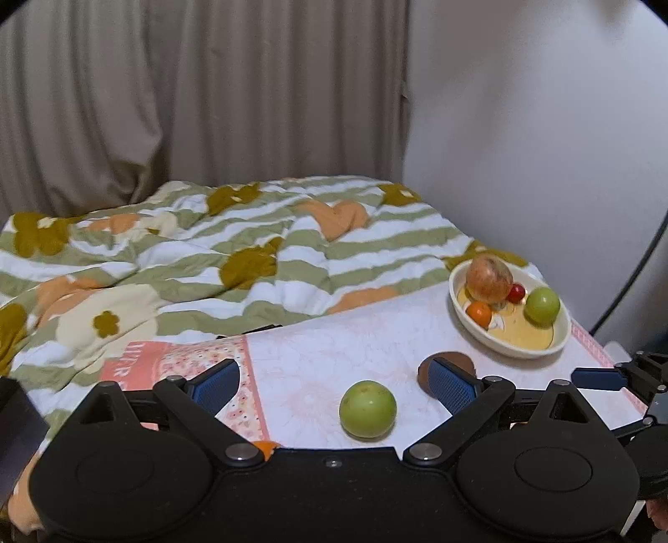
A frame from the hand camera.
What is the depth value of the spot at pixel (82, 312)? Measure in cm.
54

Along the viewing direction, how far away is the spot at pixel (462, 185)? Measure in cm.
110

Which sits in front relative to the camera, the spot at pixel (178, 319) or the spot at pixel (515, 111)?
spot at pixel (178, 319)

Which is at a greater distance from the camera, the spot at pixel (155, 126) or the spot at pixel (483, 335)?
spot at pixel (155, 126)

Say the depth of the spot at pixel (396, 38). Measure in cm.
104

